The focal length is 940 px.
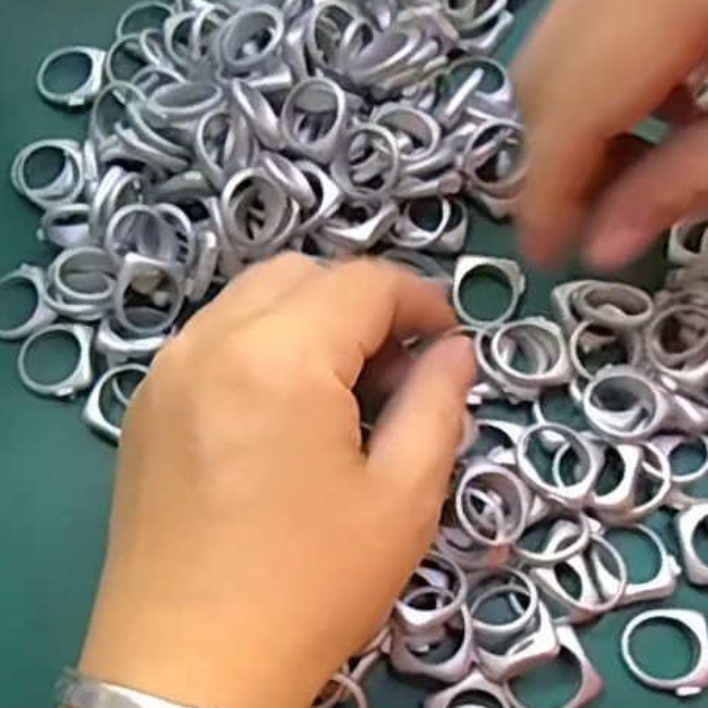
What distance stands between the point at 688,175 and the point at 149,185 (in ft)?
0.49

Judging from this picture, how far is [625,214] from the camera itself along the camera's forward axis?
231 millimetres

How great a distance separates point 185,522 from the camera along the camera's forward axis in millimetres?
183

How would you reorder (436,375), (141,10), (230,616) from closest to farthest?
(230,616), (436,375), (141,10)

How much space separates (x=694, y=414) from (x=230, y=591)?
5.59 inches

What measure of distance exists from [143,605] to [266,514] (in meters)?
0.03

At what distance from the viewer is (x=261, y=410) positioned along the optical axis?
18.3 centimetres

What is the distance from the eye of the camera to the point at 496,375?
0.26 meters

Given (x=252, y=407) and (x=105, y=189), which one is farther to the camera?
(x=105, y=189)

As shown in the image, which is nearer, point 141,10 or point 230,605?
point 230,605

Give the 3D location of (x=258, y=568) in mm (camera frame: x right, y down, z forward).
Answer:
(-18, 41, 177)

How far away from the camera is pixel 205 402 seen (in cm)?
18.6

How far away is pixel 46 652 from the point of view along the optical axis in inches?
9.33

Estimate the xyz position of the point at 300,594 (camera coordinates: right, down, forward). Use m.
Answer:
(-0.010, 0.047, 0.179)

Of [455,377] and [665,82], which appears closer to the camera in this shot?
[665,82]

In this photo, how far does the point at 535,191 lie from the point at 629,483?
0.08 meters

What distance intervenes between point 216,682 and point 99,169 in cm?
16.0

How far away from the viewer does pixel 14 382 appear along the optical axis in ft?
0.87

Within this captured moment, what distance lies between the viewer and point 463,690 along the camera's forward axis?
0.758 feet

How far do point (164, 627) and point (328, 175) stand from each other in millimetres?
144

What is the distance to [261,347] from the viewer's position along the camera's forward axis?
0.19 metres

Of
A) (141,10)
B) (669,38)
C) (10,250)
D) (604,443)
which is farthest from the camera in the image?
(141,10)

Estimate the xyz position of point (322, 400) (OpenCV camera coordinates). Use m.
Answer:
(-0.006, 0.010, 0.189)
